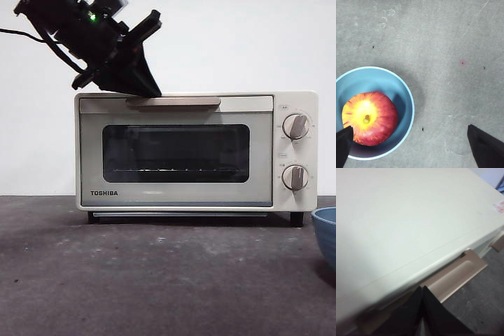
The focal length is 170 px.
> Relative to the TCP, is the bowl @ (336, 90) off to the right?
No
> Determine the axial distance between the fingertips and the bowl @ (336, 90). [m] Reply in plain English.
Still 0.117 m.
